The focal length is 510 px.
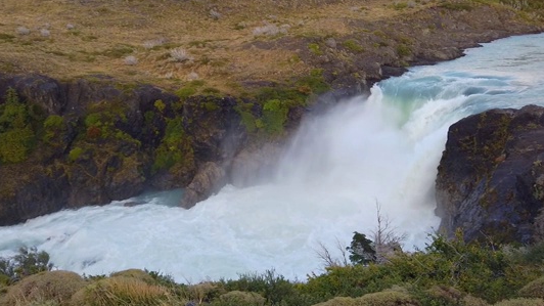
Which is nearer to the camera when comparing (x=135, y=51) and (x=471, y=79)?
(x=471, y=79)

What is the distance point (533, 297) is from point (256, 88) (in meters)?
17.5

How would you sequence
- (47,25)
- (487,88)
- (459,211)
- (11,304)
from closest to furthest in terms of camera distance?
(11,304)
(459,211)
(487,88)
(47,25)

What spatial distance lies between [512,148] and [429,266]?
24.7 feet

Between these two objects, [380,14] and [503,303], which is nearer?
[503,303]

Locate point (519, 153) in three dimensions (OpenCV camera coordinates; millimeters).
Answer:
(7187, -2, 14861)

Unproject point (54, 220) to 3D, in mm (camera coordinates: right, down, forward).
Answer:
(-8603, 2670, 19852)

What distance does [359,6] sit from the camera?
148ft

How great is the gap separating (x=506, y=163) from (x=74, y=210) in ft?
52.9

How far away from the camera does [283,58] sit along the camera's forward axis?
26.6 m

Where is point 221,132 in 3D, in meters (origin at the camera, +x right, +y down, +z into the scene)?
(-2.20, -0.89, 21.93)

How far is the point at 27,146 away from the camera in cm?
2085

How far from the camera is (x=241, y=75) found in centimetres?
2515

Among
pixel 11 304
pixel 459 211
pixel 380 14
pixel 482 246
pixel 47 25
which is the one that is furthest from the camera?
pixel 380 14

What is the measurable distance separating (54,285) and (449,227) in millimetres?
11804

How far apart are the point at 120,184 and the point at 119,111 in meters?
3.21

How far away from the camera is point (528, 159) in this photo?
47.1 ft

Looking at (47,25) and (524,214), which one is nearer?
(524,214)

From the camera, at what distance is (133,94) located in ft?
72.9

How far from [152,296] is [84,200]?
14568mm

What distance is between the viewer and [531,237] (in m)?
12.6

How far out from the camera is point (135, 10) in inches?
1530

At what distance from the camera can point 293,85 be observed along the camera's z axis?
24.2m
